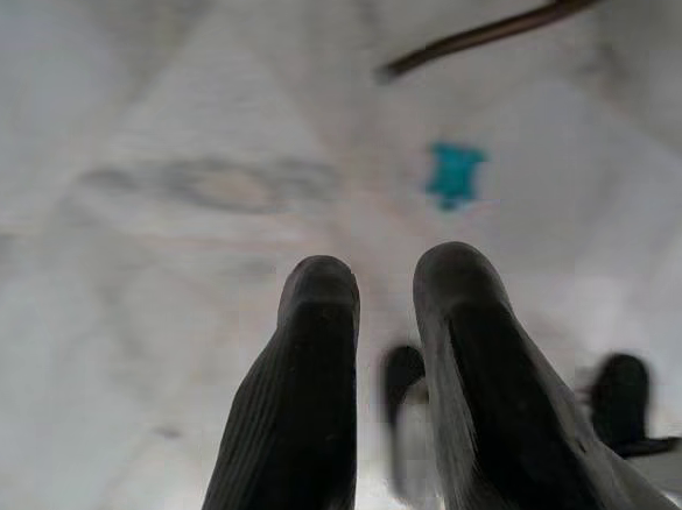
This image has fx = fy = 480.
Looking through the camera, the point at column 431, row 199 is about 632 mm away.
Looking through the camera, the point at column 614, row 321 is about 610 mm away.
Looking through the camera, the point at column 604, row 320 is about 611 mm away.
Looking through the camera, the point at column 323, row 262 is about 104 mm away.
Looking through the camera, the point at column 64, row 22 is about 867 mm away.
